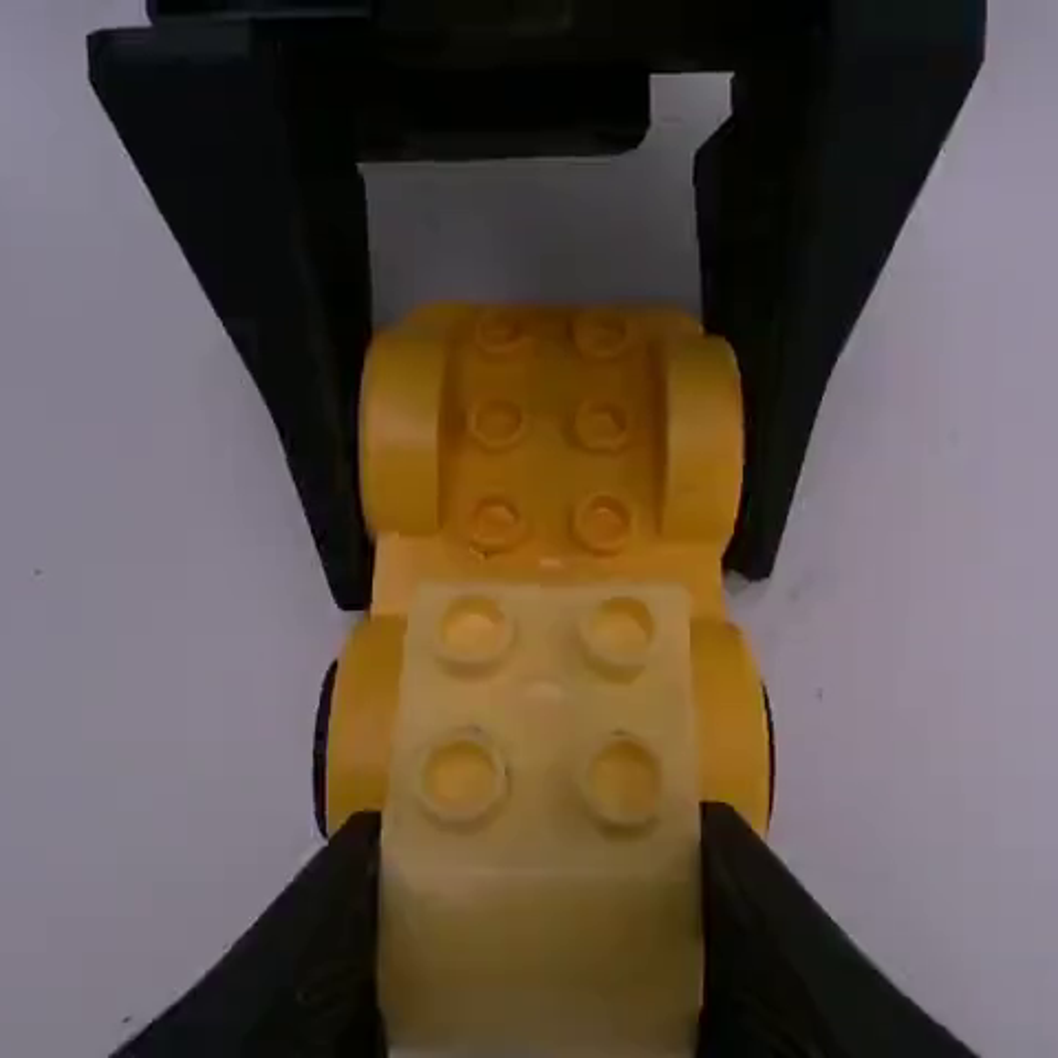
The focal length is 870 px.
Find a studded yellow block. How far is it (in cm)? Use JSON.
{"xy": [536, 891], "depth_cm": 8.4}
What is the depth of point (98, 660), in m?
0.144
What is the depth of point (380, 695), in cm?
11.0
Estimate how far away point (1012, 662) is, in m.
0.144
